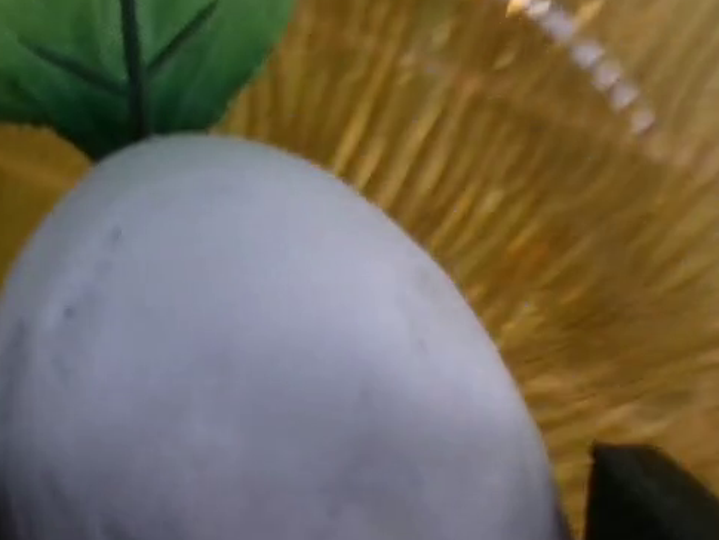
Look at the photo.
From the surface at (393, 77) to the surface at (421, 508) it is 107 mm.
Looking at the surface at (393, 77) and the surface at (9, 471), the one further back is the surface at (393, 77).
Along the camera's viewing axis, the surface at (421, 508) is 98 mm out.
